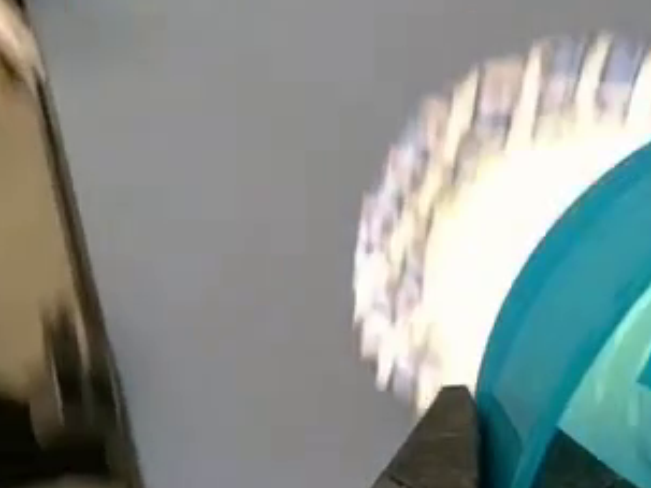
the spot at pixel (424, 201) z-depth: 33.0 centimetres.
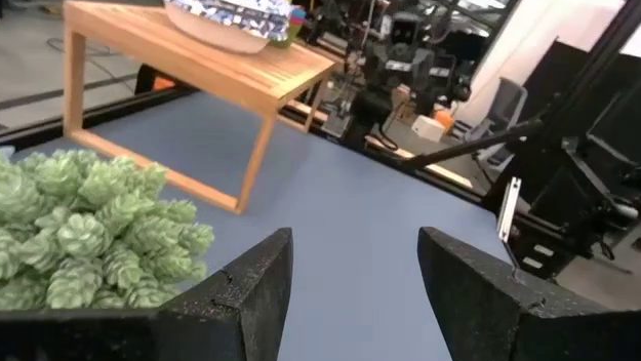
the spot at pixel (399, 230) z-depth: 59.0 centimetres.
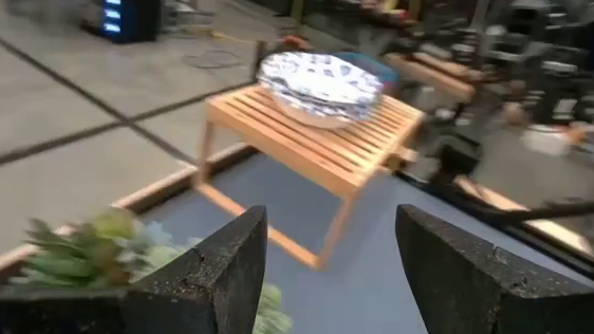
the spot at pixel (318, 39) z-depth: 563.1 centimetres.
